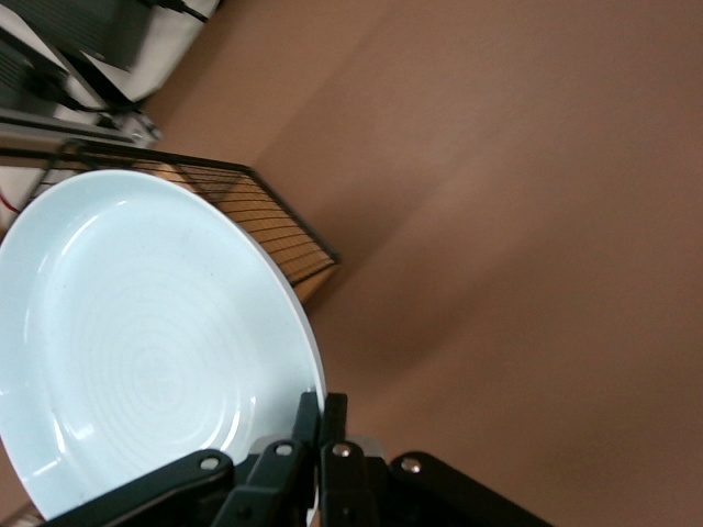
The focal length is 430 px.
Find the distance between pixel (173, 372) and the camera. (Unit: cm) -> About 19.2 centimeters.
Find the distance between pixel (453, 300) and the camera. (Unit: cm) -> About 47.8 centimeters.
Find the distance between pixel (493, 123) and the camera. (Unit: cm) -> About 43.9 centimeters.
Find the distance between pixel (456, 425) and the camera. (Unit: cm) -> About 50.0 centimeters.
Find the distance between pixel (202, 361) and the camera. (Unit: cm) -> About 18.7 centimeters.
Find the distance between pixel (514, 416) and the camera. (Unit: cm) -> About 48.2 centimeters.
